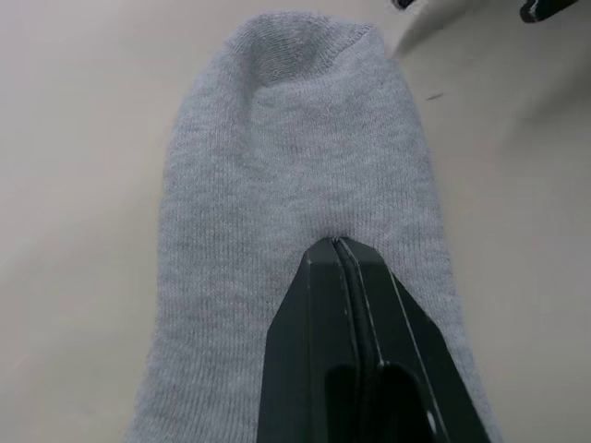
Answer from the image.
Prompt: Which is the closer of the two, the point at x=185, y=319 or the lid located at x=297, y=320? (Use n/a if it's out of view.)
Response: n/a

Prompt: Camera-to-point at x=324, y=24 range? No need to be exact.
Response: I'd say 13 centimetres.

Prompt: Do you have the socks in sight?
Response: Yes

